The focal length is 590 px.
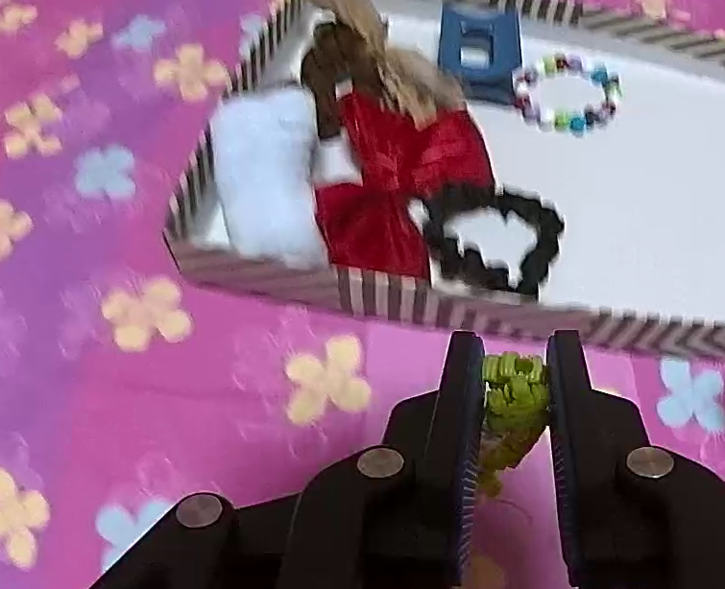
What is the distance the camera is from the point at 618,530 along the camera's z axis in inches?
2.78

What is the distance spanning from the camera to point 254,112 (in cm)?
25.0

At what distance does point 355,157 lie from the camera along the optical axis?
27.2 cm

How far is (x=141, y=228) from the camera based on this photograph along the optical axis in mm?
285

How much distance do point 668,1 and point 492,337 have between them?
0.357 metres

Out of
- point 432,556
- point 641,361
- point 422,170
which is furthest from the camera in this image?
point 422,170

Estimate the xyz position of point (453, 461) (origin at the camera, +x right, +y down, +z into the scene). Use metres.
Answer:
(0.012, 0.025, 0.085)

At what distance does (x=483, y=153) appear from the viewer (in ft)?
0.929

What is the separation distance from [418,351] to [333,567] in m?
0.188

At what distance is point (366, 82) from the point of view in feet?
0.993

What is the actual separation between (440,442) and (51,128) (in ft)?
1.091

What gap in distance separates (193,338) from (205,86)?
161 mm

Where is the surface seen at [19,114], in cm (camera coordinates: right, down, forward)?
(-23.2, -10.1, 32.8)

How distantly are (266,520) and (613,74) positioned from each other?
358 millimetres

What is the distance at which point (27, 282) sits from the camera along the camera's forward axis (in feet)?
0.882

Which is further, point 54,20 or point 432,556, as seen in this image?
point 54,20

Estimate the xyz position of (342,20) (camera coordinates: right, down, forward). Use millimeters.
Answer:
(-17, -151, 306)

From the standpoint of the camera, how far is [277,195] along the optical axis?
0.243 metres

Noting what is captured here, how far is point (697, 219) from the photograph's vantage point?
0.281 metres

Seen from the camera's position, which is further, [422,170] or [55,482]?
[422,170]

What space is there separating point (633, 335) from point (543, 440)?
0.058 metres

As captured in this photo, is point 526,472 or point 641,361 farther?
point 641,361

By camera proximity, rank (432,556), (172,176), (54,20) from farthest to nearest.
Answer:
(54,20) → (172,176) → (432,556)
